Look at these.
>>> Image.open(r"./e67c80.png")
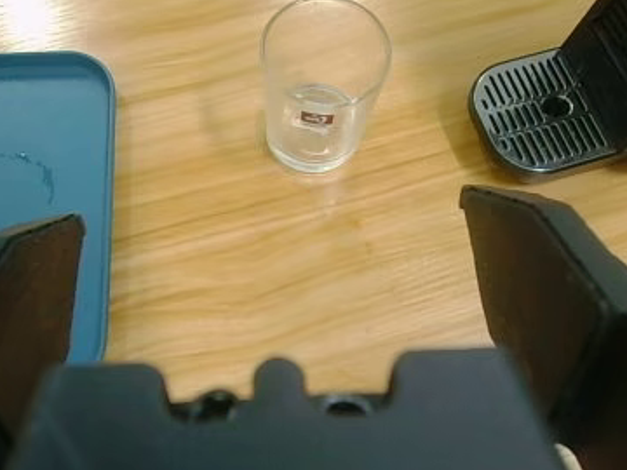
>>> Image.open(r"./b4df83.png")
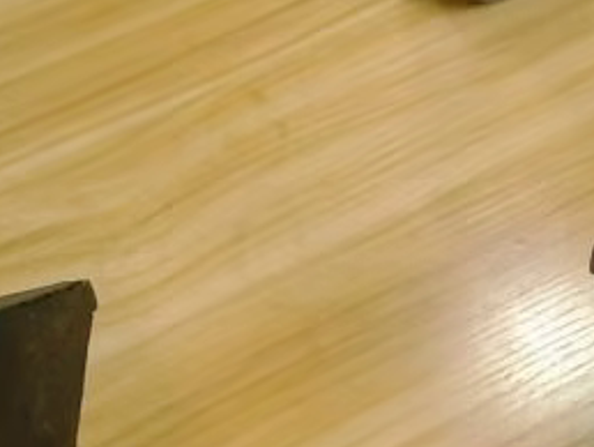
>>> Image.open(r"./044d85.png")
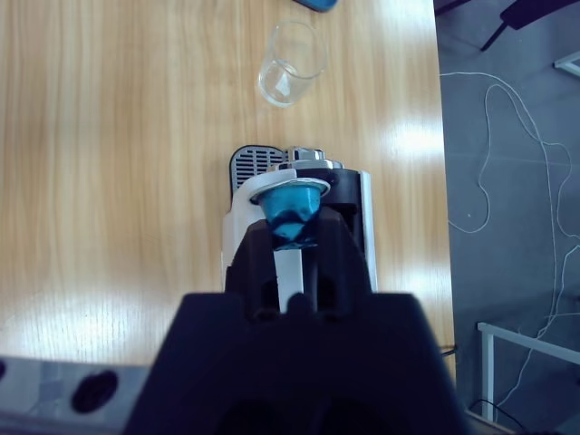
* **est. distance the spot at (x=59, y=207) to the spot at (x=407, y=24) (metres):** 0.620
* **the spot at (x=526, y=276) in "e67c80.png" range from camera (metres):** 0.101
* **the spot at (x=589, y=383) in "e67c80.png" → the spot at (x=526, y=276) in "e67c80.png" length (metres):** 0.023
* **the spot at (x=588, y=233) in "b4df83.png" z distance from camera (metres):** 0.319
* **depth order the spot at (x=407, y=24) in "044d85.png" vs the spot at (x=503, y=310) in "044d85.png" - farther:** spot at (x=503, y=310) in "044d85.png"
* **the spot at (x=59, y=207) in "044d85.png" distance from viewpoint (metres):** 0.298
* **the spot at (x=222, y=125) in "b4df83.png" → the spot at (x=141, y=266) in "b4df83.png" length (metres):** 0.074
